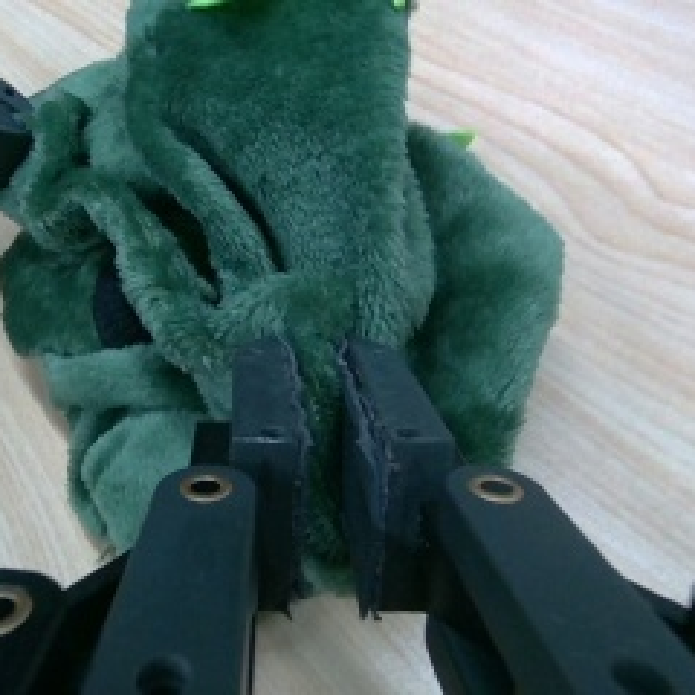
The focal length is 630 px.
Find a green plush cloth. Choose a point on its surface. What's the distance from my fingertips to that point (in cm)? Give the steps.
Where the fingertips would meet: pixel (306, 383), depth ≈ 11.2 cm
Green plush cloth: pixel (233, 175), depth ≈ 10.7 cm
Forward = object depth - fingertip depth = 10.7 - 11.2 = -0.5 cm
Right of the fingertips ≈ -1.3 cm
Down from the fingertips ≈ -3.6 cm
Straight-line distance = √(forward² + right² + down²) = √((-0.5)² + (-1.3)² + (-3.6)²) = 3.9 cm
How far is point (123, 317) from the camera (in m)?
0.13
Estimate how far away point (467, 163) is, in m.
0.13
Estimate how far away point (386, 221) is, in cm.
9.7
